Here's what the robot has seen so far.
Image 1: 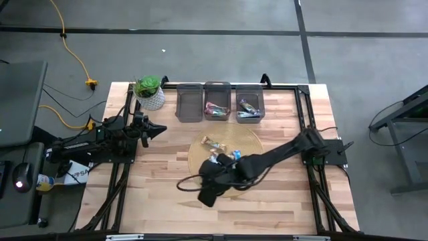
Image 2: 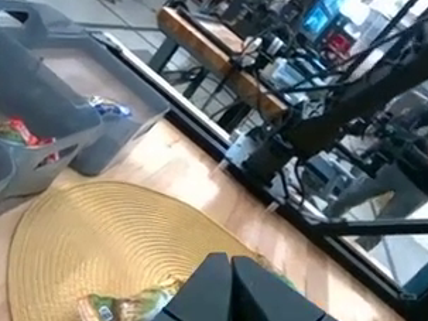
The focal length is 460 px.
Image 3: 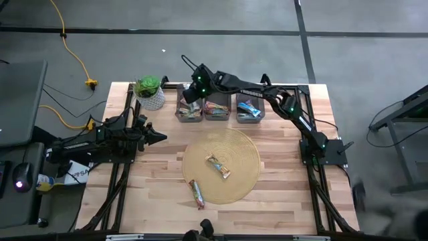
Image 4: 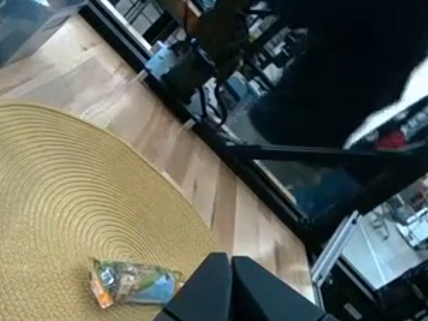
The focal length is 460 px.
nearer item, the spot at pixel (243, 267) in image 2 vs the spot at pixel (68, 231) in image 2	The spot at pixel (243, 267) in image 2.
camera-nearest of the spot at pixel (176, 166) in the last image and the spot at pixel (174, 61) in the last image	The spot at pixel (176, 166) in the last image.
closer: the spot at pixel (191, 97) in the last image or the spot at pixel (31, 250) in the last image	The spot at pixel (31, 250) in the last image.
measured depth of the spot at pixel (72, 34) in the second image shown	696 millimeters.
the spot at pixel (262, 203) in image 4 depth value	810 millimeters.
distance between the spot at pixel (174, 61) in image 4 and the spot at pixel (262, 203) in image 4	285 millimeters.
